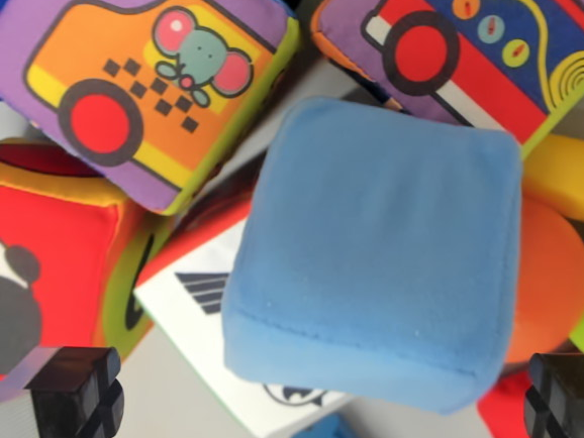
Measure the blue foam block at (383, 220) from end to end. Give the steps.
Real span ≈ 8.5 cm
Edges: (354, 393), (401, 114)
Apparent span = √((401 − 354)² + (393 − 114)²) = 283 px
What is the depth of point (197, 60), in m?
0.154
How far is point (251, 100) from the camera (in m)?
0.160
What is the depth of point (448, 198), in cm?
14.0
